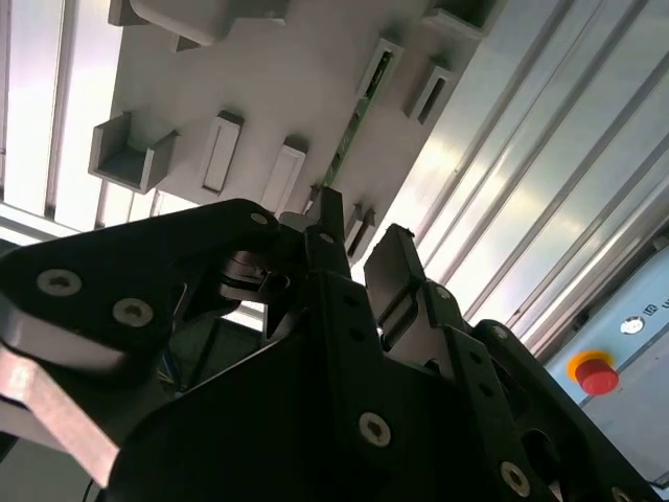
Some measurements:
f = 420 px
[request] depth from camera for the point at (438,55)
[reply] 25.7 cm
